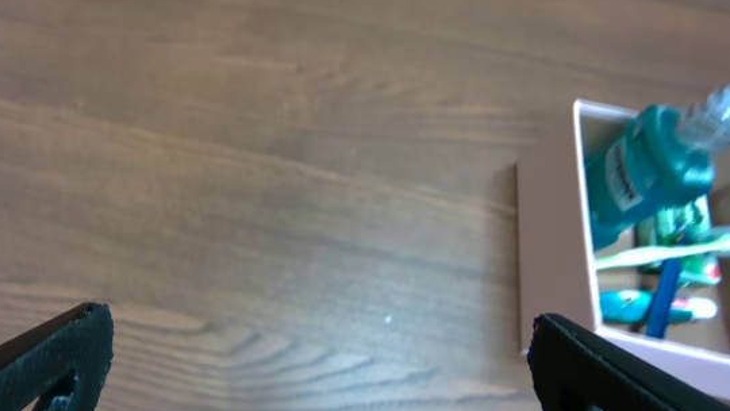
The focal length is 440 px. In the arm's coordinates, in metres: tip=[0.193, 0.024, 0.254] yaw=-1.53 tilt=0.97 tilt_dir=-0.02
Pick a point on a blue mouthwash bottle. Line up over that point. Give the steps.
Blue mouthwash bottle: at (649, 173)
Spot straight below the gripper: (283, 392)
Error right in the image: about 0.250 m
Error up in the image: about 0.136 m
Image right, in the arm's axes = (cos(yaw), sin(yaw)) = (cos(-1.53), sin(-1.53)) = (0.041, -0.999)
Image up, in the arm's axes = (-sin(yaw), cos(yaw)) = (0.999, 0.041)
Move = error right * image right + error up * image up = 0.250 * (0.041, -0.999) + 0.136 * (0.999, 0.041) = (0.146, -0.244) m
Goal = tip + move = (0.193, 0.024) + (0.146, -0.244) = (0.339, -0.220) m
Distance to move = sqrt(0.146^2 + (-0.244)^2) = 0.284 m
Lined up to begin with (within 0.02 m)? 0.284 >= 0.02, so no
